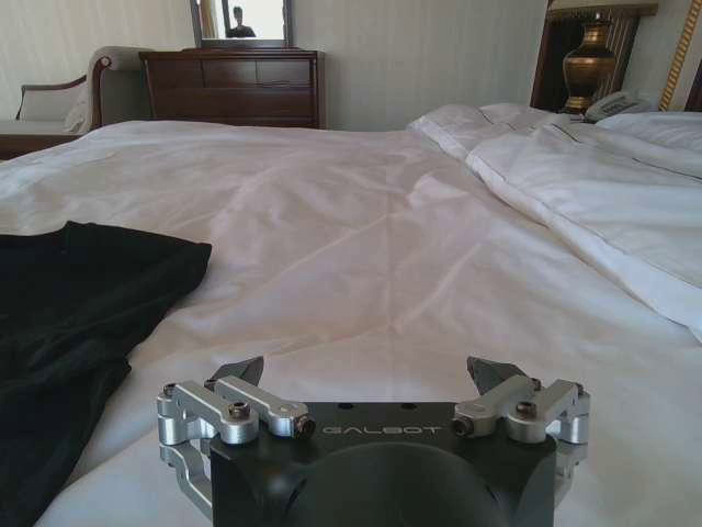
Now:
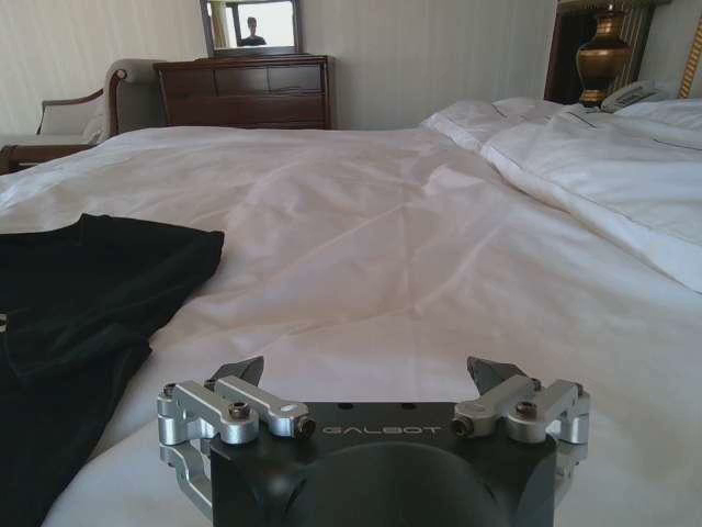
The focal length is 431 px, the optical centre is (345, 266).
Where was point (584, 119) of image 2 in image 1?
[567, 131]
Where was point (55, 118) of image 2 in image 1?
[35, 103]
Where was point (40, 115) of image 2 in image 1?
[19, 100]
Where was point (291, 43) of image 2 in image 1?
[281, 36]
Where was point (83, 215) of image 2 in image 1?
[69, 222]
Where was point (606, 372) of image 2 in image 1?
hidden
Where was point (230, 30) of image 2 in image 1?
[219, 20]
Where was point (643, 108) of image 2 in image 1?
[625, 119]
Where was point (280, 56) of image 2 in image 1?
[270, 49]
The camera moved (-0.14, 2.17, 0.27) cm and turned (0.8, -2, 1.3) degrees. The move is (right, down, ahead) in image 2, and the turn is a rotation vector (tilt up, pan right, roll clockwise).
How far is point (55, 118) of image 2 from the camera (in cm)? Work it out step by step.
Match in image 1: (35, 103)
Lens distortion: small
Without the rotation = (35, 103) rotated by (-0.8, 2, -1.3) degrees = (55, 120)
Parallax in y = 120 - 118 = 2 px, too small to triangulate
Depth by eye ≈ 333.6 cm
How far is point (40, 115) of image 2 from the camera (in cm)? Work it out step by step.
Match in image 1: (19, 100)
Lens distortion: small
Without the rotation = (19, 100) rotated by (-0.8, 2, -1.3) degrees = (40, 118)
Parallax in y = 118 - 115 = 3 px, too small to triangulate
Depth by eye ≈ 347.5 cm
